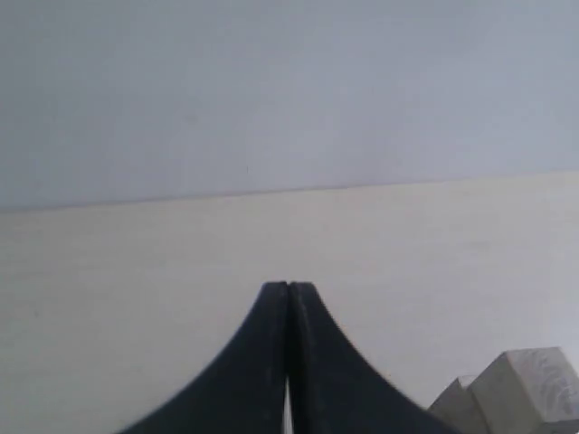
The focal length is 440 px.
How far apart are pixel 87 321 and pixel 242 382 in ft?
1.48

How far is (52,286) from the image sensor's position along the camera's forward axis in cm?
48.5

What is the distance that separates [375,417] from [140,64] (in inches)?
17.98

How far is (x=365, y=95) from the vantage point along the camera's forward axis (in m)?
0.58

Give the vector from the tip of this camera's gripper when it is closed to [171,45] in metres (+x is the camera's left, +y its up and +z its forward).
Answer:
(0.119, 0.184, 0.332)

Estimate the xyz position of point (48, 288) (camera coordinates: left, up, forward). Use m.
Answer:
(0.257, -0.099, 0.483)

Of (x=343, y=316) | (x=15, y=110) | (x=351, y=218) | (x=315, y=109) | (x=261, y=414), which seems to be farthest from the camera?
(x=351, y=218)

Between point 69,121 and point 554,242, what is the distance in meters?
0.71

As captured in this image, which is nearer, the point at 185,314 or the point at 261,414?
the point at 261,414

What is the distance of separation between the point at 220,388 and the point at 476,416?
23.6cm

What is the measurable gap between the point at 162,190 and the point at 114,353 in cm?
21.7

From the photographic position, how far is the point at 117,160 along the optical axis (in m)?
0.53

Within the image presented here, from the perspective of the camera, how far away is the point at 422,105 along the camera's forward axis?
2.065 ft

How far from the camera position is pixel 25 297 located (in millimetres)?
470

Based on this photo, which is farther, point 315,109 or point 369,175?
point 369,175

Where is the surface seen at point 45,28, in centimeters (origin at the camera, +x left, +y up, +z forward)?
(21.7, 15.1, 40.3)

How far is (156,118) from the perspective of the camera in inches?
20.06

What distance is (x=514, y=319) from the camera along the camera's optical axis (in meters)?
0.58

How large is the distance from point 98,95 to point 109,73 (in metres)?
0.03

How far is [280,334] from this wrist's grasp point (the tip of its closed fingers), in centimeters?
3.1

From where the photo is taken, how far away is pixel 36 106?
17.83 inches

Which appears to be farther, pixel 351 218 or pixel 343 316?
pixel 351 218

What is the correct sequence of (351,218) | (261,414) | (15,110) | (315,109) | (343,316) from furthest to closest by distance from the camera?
(351,218) → (315,109) → (343,316) → (15,110) → (261,414)

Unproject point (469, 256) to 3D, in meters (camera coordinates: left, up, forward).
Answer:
(-0.263, -0.086, 0.650)

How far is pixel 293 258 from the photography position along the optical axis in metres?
0.58

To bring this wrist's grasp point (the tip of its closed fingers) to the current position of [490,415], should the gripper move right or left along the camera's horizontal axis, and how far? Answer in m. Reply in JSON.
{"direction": "right", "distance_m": 0.109}

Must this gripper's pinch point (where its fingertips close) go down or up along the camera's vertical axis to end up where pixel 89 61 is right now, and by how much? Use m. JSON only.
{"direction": "up", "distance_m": 0.164}
